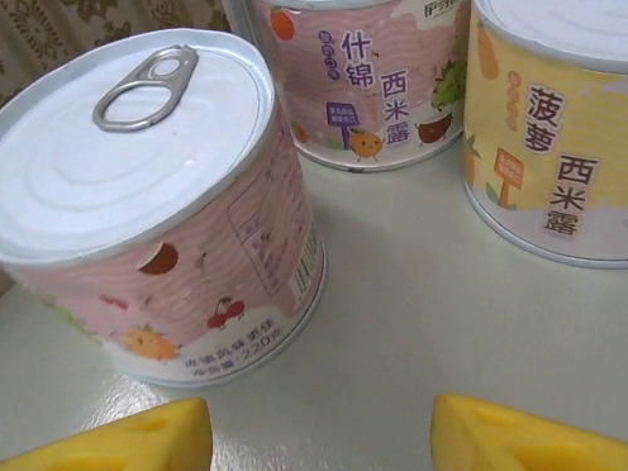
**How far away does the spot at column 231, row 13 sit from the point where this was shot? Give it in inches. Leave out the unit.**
25.9

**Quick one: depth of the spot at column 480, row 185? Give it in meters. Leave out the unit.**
0.147

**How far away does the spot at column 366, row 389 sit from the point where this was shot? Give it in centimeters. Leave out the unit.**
12.4

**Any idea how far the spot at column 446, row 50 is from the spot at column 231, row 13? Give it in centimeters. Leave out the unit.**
58.7

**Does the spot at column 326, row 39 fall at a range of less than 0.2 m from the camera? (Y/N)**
Y.

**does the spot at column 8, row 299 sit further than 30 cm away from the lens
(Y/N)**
N.

